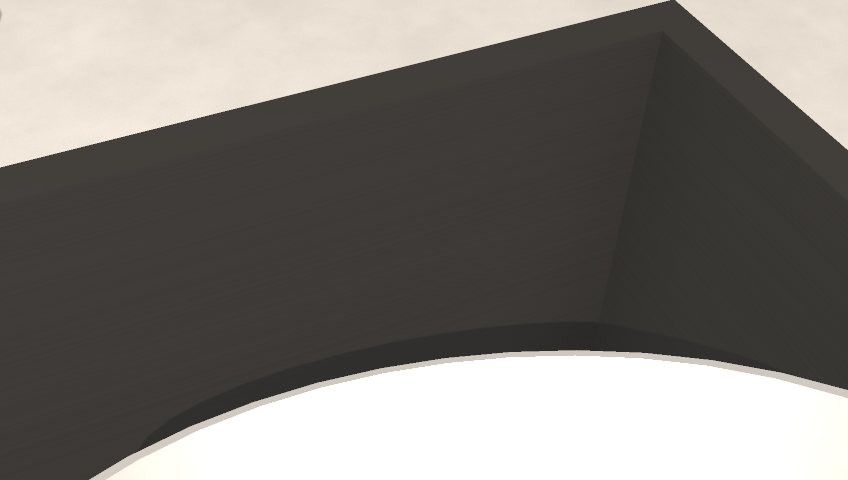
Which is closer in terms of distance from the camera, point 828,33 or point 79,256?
point 79,256

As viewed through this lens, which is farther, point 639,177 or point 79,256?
point 639,177

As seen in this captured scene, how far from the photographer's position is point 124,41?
0.53 m

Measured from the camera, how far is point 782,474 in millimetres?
183

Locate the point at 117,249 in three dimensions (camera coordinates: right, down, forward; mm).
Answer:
(-66, 2, 215)

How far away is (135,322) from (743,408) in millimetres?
134

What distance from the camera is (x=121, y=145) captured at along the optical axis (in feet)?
0.68

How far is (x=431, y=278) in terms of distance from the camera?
26.7 cm

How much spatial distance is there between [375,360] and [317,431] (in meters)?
0.08

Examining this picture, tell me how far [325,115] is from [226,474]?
0.253 ft

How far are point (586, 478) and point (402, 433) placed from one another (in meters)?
0.04

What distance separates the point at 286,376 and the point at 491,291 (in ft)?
0.20

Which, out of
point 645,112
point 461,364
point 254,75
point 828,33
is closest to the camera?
point 461,364

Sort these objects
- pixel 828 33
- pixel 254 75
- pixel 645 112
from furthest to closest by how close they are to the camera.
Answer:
pixel 828 33 → pixel 254 75 → pixel 645 112

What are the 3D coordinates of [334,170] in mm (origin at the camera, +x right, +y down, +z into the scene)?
(-20, -16, 226)

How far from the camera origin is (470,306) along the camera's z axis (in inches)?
11.14

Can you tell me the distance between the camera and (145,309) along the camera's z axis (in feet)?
0.76

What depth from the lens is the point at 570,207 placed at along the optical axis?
27.2cm

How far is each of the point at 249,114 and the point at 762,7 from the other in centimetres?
43.0

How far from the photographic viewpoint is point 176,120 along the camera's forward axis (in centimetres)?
48.4

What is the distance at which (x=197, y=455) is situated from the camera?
0.622 feet

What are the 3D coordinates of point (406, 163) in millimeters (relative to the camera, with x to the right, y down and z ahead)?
(-4, -18, 234)
